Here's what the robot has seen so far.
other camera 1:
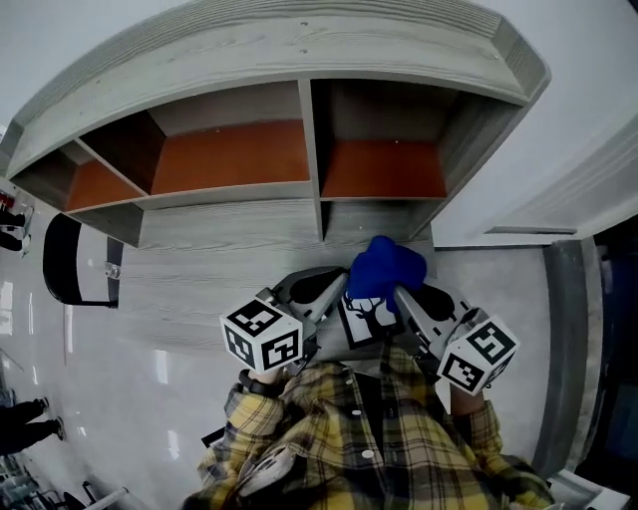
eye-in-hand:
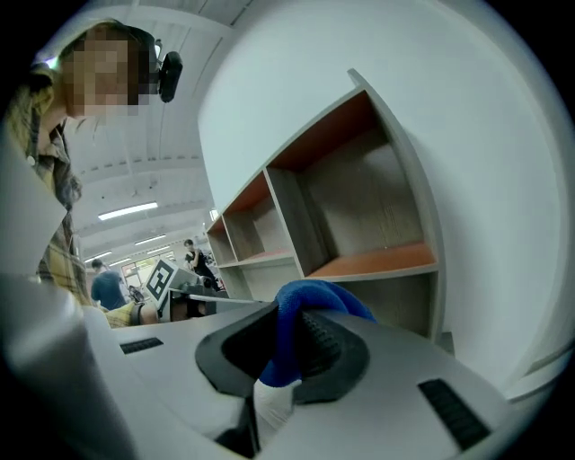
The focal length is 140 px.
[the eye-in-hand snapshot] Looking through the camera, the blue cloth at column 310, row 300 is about 9.4cm away.
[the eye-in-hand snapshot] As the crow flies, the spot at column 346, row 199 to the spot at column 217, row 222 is 55.1cm.
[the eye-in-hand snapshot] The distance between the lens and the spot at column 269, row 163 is 28.6cm.
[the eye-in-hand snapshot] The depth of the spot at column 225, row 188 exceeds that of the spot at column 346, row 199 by 40.8cm.
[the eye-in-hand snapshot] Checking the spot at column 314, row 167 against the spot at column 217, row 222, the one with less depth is the spot at column 314, row 167.
